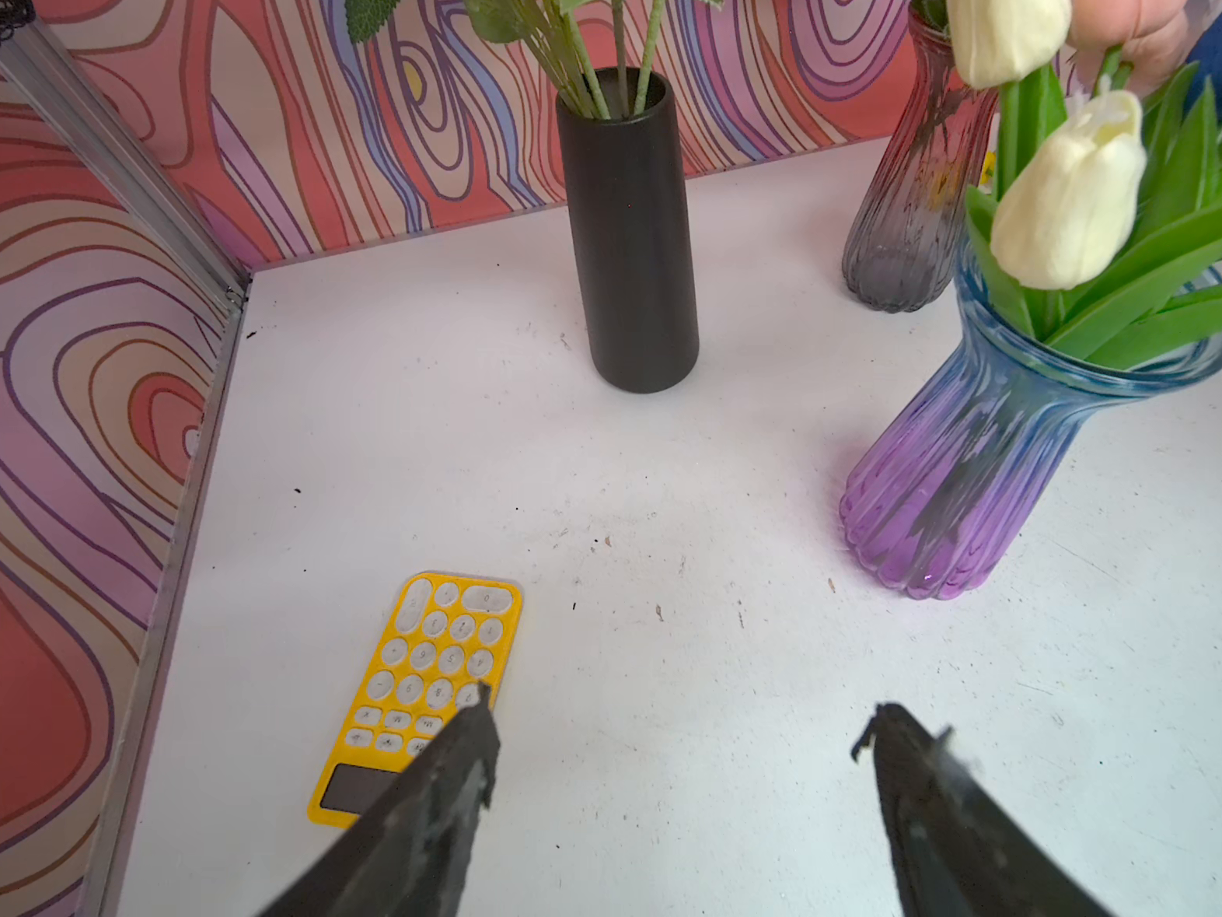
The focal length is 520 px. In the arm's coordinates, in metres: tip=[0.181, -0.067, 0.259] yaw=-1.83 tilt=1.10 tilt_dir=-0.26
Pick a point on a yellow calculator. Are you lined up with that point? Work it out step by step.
Yellow calculator: at (443, 646)
Where the gripper would land if lowered straight down: (677, 812)
Gap right in the picture ≈ -0.154 m
Gap up in the picture ≈ 0.086 m
Picture right, in the arm's axes = (cos(yaw), sin(yaw)) = (cos(-1.83), sin(-1.83)) = (-0.256, -0.967)
Picture up, in the arm's axes = (-sin(yaw), cos(yaw)) = (0.967, -0.256)
Move = gap right × picture right + gap up × picture up = -0.154 × (-0.256, -0.967) + 0.086 × (0.967, -0.256) = (0.123, 0.127) m
Target = tip + move = (0.181, -0.067) + (0.123, 0.127) = (0.304, 0.060) m
Length of the move = √(0.123² + 0.127²) = 0.177 m
Lined up (within 0.02 m)? 0.177 ≥ 0.02, so no
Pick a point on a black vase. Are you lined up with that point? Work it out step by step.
Black vase: at (624, 160)
Where the gripper would land if lowered straight down: (677, 812)
Gap right in the picture ≈ -0.030 m
Gap up in the picture ≈ 0.291 m
Picture right, in the arm's axes = (cos(yaw), sin(yaw)) = (cos(-1.83), sin(-1.83)) = (-0.256, -0.967)
Picture up, in the arm's axes = (-sin(yaw), cos(yaw)) = (0.967, -0.256)
Move = gap right × picture right + gap up × picture up = -0.030 × (-0.256, -0.967) + 0.291 × (0.967, -0.256) = (0.289, -0.045) m
Target = tip + move = (0.181, -0.067) + (0.289, -0.045) = (0.470, -0.112) m
Length of the move = √(0.289² + (-0.045)²) = 0.292 m
Lined up (within 0.02 m)? 0.292 ≥ 0.02, so no
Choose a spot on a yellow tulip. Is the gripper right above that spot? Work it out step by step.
Yellow tulip: at (1065, 218)
Where the gripper would land if lowered straight down: (677, 812)
Gap right in the picture ≈ 0.102 m
Gap up in the picture ≈ 0.109 m
Picture right, in the arm's axes = (cos(yaw), sin(yaw)) = (cos(-1.83), sin(-1.83)) = (-0.256, -0.967)
Picture up, in the arm's axes = (-sin(yaw), cos(yaw)) = (0.967, -0.256)
Move = gap right × picture right + gap up × picture up = 0.102 × (-0.256, -0.967) + 0.109 × (0.967, -0.256) = (0.079, -0.127) m
Target = tip + move = (0.181, -0.067) + (0.079, -0.127) = (0.260, -0.194) m
Length of the move = √(0.079² + (-0.127)²) = 0.150 m
Lined up (within 0.02 m)? 0.150 ≥ 0.02, so no
